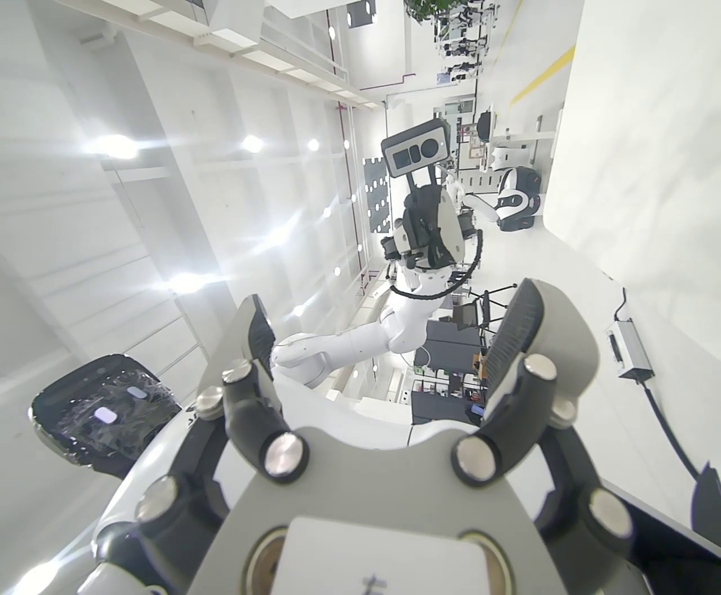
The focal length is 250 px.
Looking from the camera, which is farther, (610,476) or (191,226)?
(191,226)

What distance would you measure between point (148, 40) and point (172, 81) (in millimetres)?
464

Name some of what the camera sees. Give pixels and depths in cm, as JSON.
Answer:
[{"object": "grey power brick", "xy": [624, 350], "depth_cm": 114.9}]

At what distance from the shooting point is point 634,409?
1.253 m

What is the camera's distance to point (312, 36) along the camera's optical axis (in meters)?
5.510

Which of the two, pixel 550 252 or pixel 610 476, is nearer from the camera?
pixel 610 476

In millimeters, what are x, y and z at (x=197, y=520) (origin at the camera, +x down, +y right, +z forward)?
(61, -46, 63)

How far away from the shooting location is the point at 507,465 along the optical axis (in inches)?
2.53

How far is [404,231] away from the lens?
0.302 metres

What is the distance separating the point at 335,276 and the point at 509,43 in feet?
19.112

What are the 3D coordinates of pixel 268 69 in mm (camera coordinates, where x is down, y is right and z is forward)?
(-3667, -1990, 4394)

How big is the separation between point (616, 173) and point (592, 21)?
0.288m

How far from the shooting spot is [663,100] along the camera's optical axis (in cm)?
28.4

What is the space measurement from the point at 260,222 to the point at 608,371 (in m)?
5.037

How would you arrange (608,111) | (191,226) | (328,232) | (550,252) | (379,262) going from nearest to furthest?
(608,111)
(550,252)
(191,226)
(328,232)
(379,262)

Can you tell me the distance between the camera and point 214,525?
0.064m

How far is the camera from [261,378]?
0.089 metres

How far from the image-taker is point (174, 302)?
343.9cm
